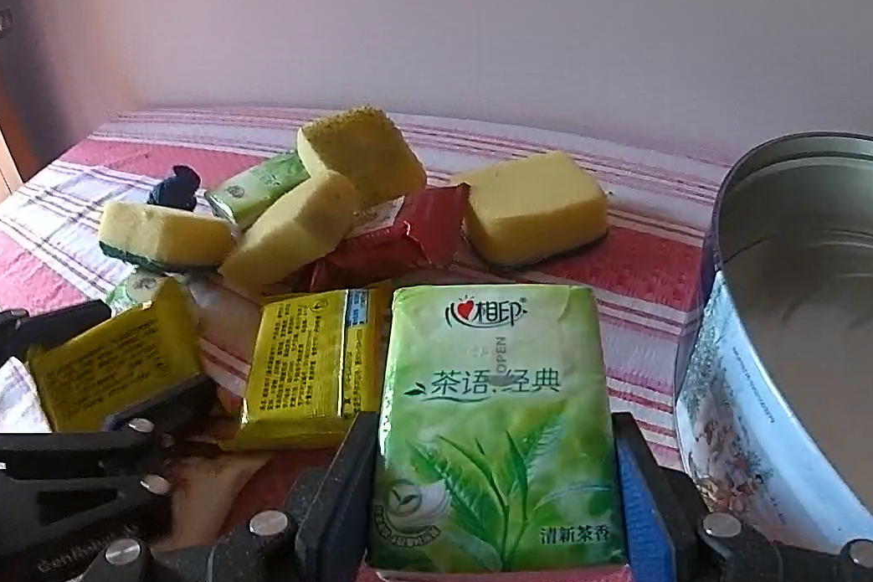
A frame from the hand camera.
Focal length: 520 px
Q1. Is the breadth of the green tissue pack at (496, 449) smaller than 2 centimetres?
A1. no

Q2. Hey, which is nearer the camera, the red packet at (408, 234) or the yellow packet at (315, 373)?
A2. the yellow packet

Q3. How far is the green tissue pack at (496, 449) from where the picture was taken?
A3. 10.3 centimetres

